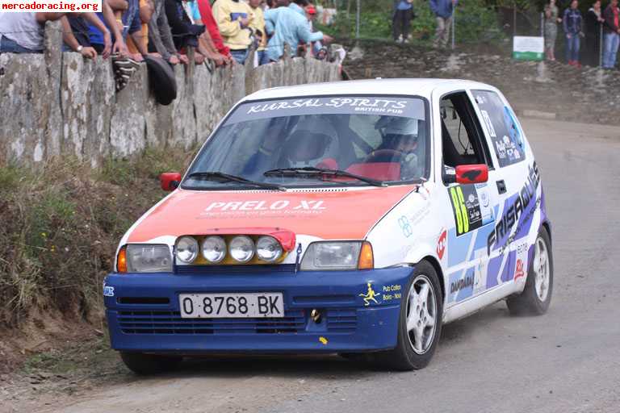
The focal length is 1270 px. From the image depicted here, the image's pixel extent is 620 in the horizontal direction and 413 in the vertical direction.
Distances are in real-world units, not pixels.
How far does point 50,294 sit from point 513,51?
29120 millimetres

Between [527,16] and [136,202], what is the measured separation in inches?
1065

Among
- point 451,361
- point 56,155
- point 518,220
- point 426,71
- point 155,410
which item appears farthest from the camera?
point 426,71

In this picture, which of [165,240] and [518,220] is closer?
[165,240]

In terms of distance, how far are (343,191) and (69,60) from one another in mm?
4242

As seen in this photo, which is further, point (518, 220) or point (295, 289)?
point (518, 220)

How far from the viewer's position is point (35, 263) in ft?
28.6

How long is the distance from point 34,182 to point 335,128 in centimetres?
283

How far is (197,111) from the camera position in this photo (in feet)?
48.6

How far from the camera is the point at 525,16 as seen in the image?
3669 cm

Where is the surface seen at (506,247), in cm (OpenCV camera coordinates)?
(137, 28, 890)

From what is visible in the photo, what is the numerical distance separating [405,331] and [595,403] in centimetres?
120

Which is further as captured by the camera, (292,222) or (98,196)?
(98,196)

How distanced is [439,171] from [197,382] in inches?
80.7

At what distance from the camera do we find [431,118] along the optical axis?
26.9 feet

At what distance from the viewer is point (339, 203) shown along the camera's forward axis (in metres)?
7.41

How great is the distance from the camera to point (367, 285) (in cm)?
686

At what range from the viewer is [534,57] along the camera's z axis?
1423 inches

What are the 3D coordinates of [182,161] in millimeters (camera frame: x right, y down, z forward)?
(-1347, -472, 13414)

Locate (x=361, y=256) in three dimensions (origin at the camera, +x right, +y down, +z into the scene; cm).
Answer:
(28, 27, 692)

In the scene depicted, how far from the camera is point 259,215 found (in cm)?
726

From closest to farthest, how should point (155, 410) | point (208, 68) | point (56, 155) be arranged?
point (155, 410), point (56, 155), point (208, 68)

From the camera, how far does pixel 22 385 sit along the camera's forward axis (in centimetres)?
760
